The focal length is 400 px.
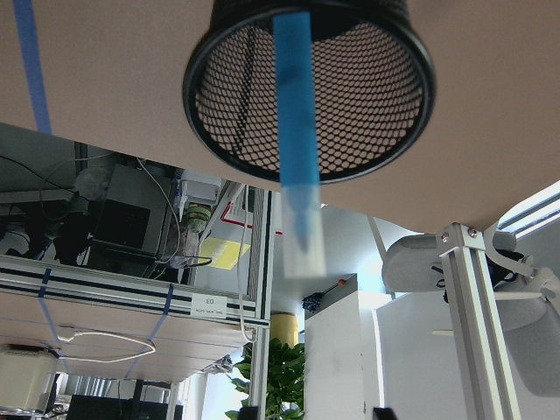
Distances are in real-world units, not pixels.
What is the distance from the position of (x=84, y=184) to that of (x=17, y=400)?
78.2 cm

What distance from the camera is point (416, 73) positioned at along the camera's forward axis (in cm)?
13.9

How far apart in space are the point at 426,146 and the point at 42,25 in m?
0.272

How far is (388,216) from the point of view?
0.411 meters

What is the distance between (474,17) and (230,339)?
96.9 centimetres

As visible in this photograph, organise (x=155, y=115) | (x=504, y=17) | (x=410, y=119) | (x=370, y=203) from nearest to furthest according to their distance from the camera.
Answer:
(x=410, y=119) < (x=504, y=17) < (x=155, y=115) < (x=370, y=203)

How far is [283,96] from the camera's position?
6.24 inches

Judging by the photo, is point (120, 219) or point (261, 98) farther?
point (120, 219)

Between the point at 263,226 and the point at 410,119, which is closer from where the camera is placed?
the point at 410,119

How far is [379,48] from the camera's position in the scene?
0.185 metres

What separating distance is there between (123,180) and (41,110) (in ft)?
3.923

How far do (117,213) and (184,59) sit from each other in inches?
47.65

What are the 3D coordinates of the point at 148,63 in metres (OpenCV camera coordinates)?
(-0.083, -0.092, 0.256)

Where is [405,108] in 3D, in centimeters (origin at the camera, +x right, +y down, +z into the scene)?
(5.1, -4.1, 16.5)

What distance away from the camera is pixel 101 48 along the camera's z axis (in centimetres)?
24.7

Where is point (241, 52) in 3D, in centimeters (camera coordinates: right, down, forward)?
(-1.8, -7.2, 18.7)

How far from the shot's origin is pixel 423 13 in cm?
22.0

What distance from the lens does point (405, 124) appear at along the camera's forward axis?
16.5 centimetres

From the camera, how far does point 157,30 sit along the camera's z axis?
23.4 cm

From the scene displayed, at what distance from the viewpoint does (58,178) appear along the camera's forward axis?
1684mm

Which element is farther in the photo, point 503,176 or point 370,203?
point 370,203

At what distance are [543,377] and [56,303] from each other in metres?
1.609

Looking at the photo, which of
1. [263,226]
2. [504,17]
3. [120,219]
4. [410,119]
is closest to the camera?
[410,119]
